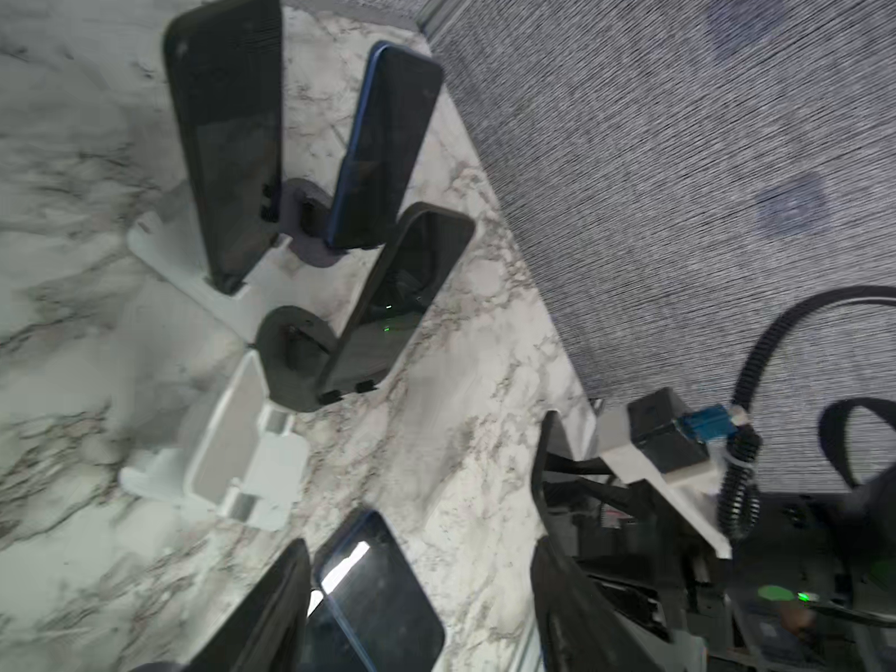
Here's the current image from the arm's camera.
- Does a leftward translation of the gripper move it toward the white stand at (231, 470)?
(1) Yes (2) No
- 1
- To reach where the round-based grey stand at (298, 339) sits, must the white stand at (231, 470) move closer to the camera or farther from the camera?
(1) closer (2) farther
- 2
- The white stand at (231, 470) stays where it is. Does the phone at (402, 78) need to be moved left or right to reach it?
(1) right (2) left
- 2
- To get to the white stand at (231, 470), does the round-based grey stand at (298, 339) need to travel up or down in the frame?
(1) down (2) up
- 1
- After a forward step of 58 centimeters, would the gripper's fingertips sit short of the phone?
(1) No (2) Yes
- 1
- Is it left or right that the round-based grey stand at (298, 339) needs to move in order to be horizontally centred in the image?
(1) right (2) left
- 1
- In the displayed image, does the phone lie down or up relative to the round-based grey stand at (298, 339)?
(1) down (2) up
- 2
